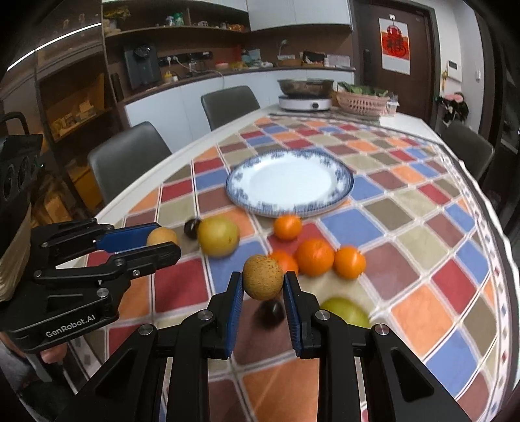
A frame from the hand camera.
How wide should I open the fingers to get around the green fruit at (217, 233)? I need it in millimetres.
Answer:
roughly 47 mm
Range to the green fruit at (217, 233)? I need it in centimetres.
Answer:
roughly 20.8 cm
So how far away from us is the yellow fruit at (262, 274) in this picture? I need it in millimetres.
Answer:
roughly 108 mm
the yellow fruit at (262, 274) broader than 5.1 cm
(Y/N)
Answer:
N
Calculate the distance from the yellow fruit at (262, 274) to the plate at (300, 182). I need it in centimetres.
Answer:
roughly 25.0 cm
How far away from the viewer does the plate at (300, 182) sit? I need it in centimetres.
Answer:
roughly 33.0 cm
